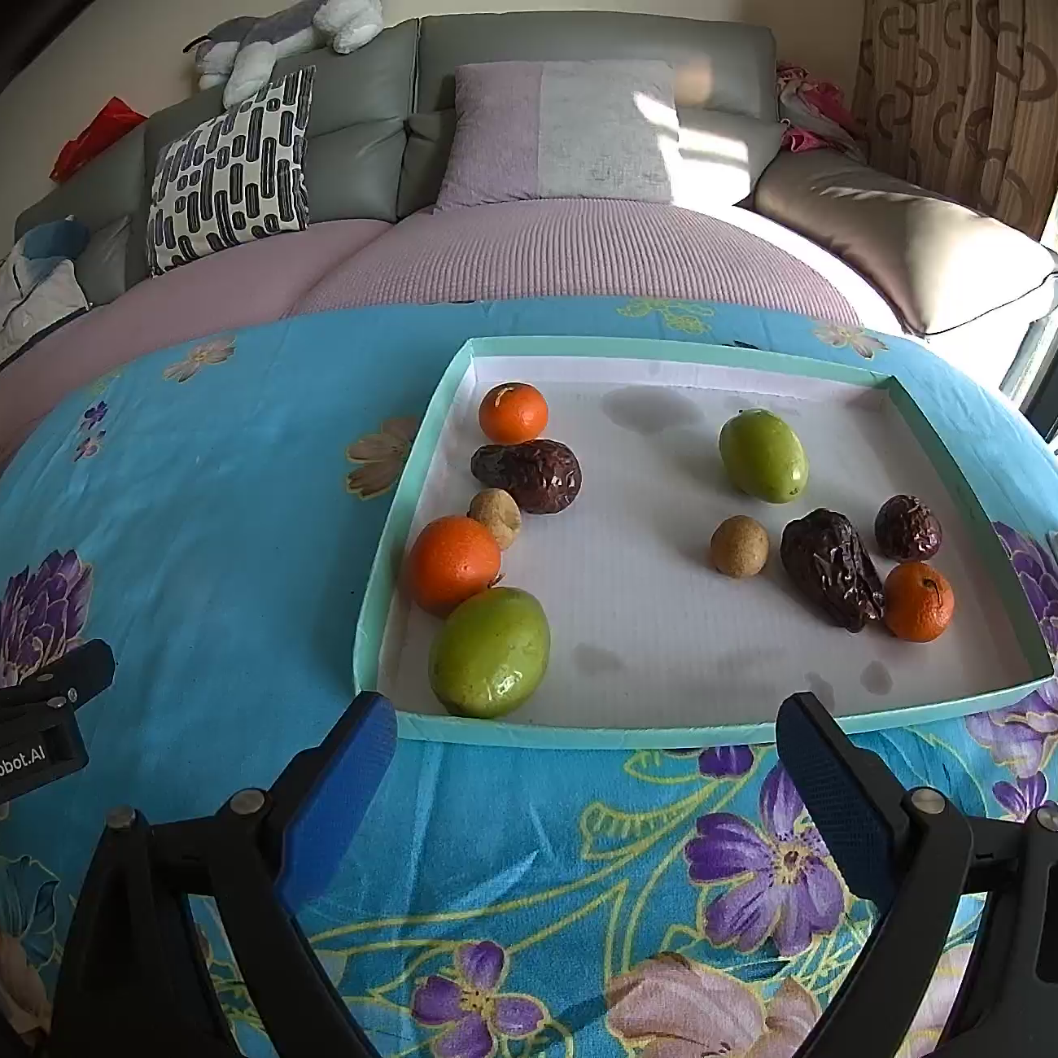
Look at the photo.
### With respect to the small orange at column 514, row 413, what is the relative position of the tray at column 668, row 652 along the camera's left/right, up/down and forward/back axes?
right: 68 mm, down: 110 mm, back: 51 mm

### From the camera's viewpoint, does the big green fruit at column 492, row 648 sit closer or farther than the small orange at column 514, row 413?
closer

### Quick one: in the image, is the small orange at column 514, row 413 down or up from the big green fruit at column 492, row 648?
up

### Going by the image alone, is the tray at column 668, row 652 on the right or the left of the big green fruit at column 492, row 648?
right

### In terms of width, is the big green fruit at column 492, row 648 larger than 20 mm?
yes

